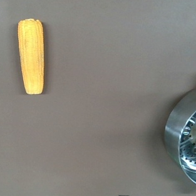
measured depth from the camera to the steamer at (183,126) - 530 mm
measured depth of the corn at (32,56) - 486 mm
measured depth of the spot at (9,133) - 560 mm
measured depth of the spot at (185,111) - 553 mm
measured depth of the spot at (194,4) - 558 mm
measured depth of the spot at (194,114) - 610 mm
